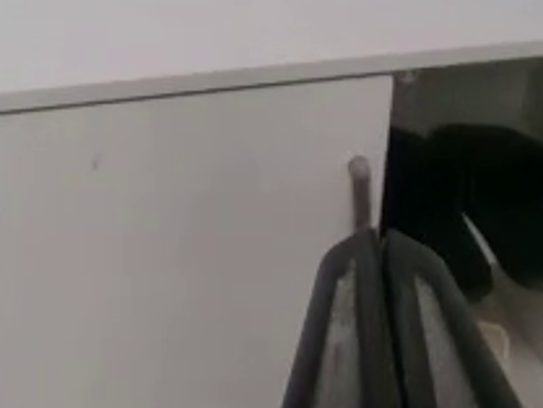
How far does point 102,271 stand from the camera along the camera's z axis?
0.511 meters

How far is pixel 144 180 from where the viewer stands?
48.4 cm

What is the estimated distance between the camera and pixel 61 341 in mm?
532

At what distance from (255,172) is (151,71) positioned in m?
0.086

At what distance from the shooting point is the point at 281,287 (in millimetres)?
557

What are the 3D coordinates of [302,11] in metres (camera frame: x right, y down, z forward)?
(0.019, -0.112, 0.521)

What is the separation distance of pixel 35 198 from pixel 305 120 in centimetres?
15.4

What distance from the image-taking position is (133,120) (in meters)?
0.462

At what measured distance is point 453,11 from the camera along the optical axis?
1.717ft

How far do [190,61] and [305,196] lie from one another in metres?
0.108

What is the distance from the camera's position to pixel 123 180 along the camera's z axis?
480 millimetres

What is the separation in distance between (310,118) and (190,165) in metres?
0.072

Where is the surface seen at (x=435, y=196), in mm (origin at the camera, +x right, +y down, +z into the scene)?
(142, -6, 742)

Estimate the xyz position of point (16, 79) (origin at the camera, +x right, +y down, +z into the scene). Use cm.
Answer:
(-12.7, -6.1, 44.5)

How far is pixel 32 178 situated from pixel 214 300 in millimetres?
143

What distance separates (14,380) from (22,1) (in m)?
0.231

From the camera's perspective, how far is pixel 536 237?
2.307 ft

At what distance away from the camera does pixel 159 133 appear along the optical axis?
1.541 feet
